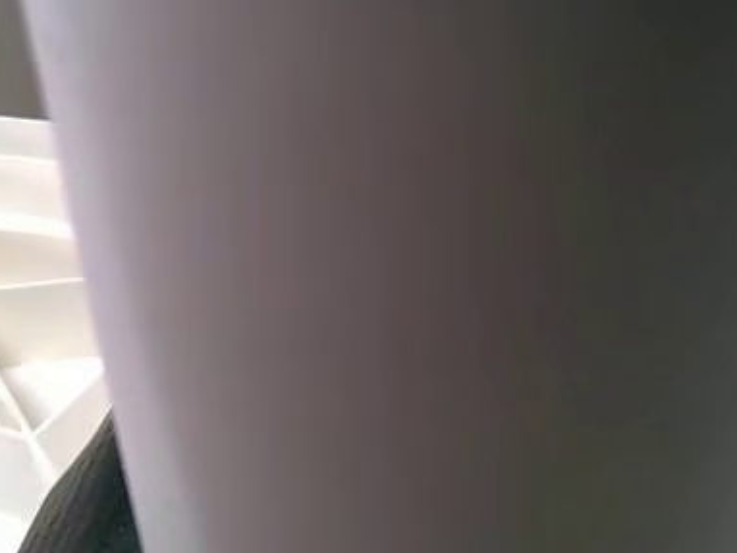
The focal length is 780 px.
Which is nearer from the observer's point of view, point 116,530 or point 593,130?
point 593,130

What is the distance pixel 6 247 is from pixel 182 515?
0.856 ft

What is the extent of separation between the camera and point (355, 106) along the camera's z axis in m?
0.04

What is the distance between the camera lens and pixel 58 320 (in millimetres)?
232

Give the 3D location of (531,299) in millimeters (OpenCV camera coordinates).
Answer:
(10, 1, 47)

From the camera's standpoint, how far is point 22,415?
0.20 metres

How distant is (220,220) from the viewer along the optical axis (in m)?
0.05

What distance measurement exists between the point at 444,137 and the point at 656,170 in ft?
0.04

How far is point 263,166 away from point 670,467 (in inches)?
1.29

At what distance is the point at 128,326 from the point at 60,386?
181 mm

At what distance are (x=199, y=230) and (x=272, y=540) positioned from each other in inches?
0.95

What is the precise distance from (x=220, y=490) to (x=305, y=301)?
1.8cm

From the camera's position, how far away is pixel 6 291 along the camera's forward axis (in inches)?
9.16

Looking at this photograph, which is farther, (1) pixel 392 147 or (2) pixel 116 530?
(2) pixel 116 530

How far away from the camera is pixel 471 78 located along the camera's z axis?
1.67 inches

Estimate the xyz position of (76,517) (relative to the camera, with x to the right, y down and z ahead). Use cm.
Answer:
(-2.5, 2.1, 6.6)

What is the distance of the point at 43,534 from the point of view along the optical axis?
2.57 inches

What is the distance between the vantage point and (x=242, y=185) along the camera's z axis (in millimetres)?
47

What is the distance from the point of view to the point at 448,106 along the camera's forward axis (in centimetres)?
4.3

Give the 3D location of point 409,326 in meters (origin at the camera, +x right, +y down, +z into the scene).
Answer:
(0.003, 0.003, 0.048)
